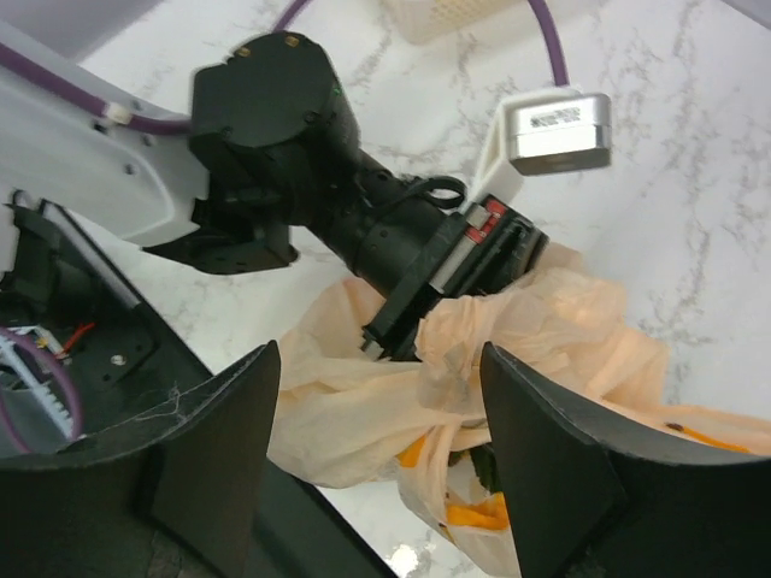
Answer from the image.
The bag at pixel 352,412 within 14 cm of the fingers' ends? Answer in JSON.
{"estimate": true}
